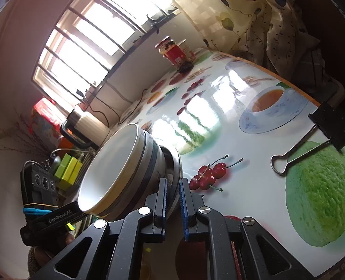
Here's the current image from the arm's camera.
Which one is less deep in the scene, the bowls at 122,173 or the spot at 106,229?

The spot at 106,229 is nearer the lens.

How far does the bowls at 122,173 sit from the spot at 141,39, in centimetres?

My estimate is 69.9 centimetres.

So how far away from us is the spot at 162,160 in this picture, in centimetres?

It's roughly 13.6 centimetres from the lens.

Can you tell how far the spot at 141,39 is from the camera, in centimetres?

56.1 centimetres.

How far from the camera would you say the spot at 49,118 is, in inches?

I'd estimate 25.3 inches.

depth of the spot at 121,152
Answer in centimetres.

It's 17.2 centimetres away.

